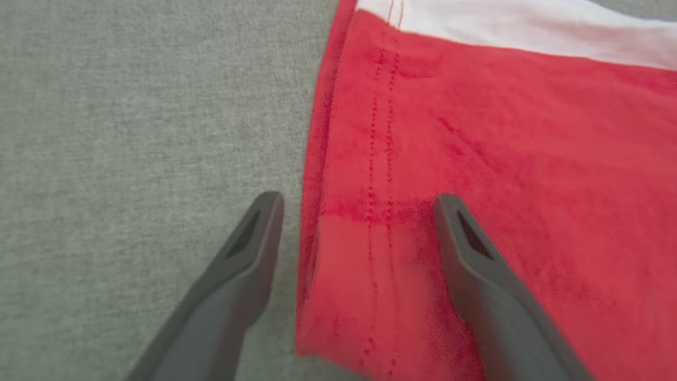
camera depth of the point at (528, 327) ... 6.6 cm
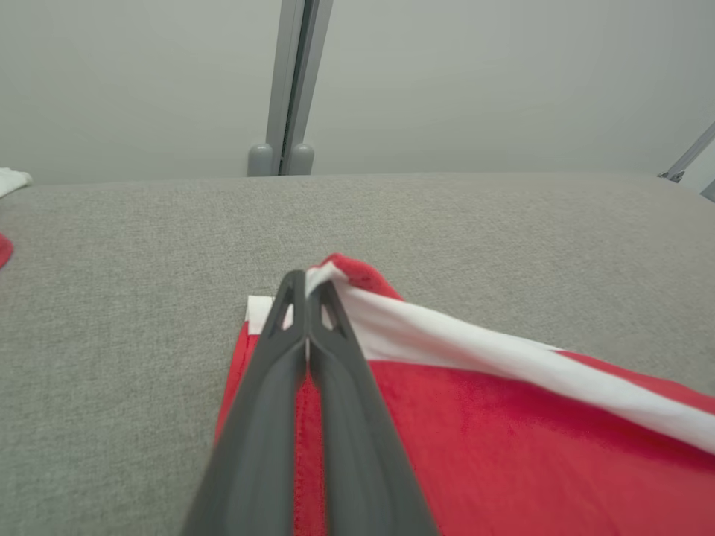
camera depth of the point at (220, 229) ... 23.1 cm
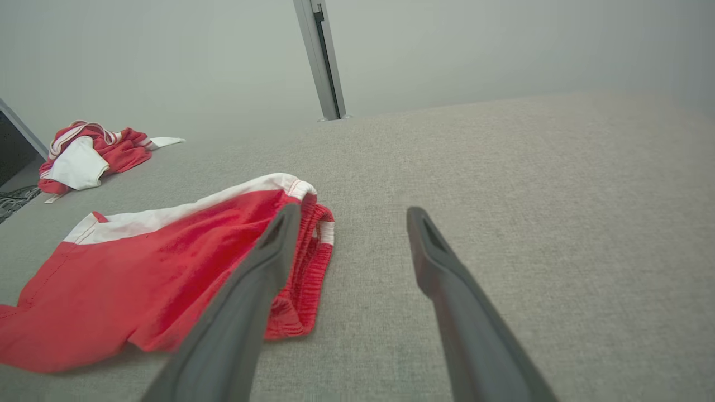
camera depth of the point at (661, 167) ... 24.1 cm
